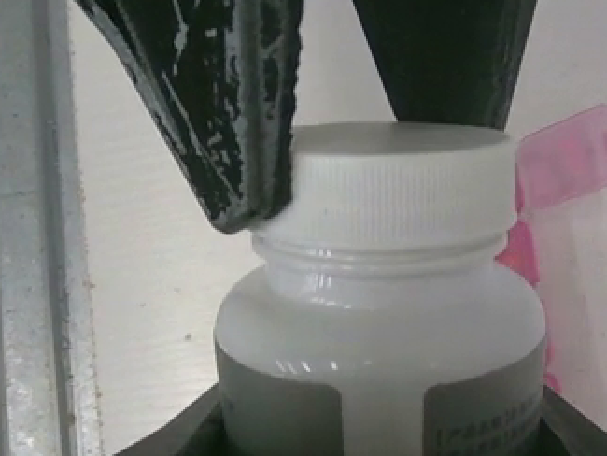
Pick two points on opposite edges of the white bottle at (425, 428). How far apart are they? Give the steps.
Real span ≈ 4.5 cm
Opposite edges: (226, 428), (535, 428)
Span in pixels = 535 - 226 = 309 px
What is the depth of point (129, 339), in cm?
29.6
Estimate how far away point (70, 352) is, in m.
0.30
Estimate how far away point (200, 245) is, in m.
0.30
